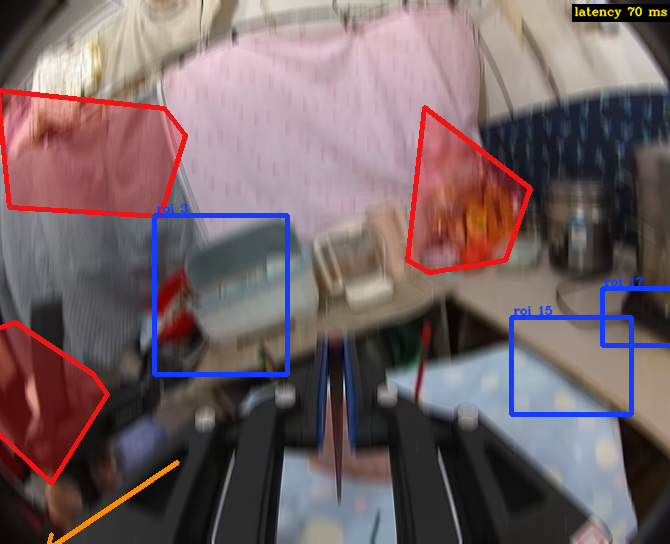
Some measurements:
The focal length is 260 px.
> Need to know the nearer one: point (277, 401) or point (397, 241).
point (277, 401)
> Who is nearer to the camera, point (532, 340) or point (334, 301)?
point (532, 340)
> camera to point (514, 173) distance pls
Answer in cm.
88.7
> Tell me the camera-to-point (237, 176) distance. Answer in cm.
83.0
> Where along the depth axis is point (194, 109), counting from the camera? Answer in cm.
70.3
